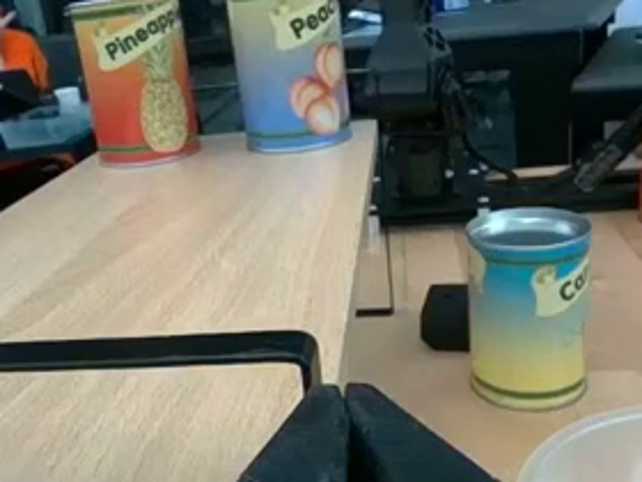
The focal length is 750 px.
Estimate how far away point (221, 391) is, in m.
0.19
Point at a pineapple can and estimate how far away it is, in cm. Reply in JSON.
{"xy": [127, 26], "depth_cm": 43.6}
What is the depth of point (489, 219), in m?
0.43
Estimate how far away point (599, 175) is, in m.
0.71
